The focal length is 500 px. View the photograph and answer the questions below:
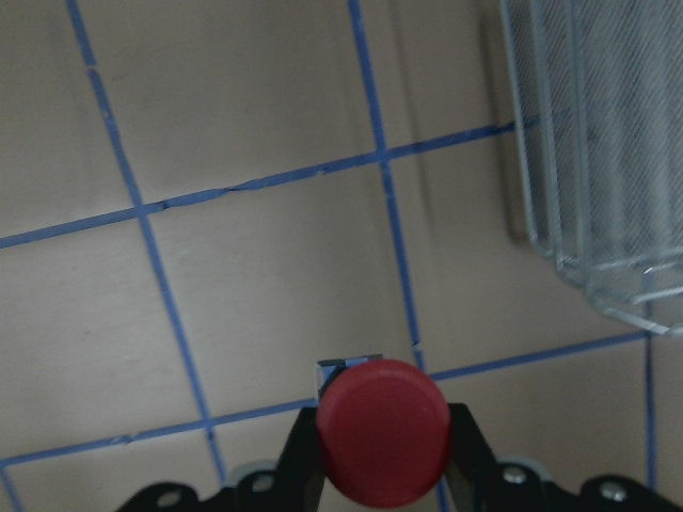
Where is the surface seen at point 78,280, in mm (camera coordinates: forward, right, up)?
(501, -268, -24)

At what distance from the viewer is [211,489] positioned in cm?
57.3

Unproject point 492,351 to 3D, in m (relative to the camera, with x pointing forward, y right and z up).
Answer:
(0.527, 0.158, -0.101)

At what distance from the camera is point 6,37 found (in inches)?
17.16

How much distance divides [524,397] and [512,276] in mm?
142

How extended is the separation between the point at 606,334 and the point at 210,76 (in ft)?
1.549

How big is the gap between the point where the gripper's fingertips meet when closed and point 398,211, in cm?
34.1

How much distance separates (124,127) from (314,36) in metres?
0.193

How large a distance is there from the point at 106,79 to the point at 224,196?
14.6 centimetres

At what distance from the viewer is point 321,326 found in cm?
51.8

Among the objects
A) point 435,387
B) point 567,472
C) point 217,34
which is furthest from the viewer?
point 567,472

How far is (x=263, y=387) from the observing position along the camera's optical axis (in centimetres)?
53.7

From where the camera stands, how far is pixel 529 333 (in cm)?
52.1

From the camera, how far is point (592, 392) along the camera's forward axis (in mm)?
542

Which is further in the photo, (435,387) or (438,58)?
(438,58)

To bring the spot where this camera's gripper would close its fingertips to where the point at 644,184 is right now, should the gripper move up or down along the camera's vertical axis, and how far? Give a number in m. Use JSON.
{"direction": "up", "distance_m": 0.110}

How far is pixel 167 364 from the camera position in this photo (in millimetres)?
528

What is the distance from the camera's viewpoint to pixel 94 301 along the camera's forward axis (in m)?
0.507

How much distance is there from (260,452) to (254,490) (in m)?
0.488

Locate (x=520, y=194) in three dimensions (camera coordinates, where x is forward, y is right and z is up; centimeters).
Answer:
(48.0, 17.1, 5.9)

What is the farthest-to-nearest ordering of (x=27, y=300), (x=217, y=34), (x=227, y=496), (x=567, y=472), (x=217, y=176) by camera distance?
(x=567, y=472), (x=27, y=300), (x=217, y=176), (x=217, y=34), (x=227, y=496)

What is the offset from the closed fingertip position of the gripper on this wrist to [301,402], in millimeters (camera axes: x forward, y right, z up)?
(383, -58, -103)

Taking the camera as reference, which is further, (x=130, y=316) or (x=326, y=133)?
(x=130, y=316)

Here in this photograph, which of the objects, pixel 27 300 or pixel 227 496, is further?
pixel 27 300

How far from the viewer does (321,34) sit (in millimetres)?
438

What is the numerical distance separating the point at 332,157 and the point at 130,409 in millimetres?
351

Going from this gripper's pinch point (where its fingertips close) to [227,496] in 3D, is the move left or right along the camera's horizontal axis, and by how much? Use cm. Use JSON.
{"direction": "left", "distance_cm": 3.8}
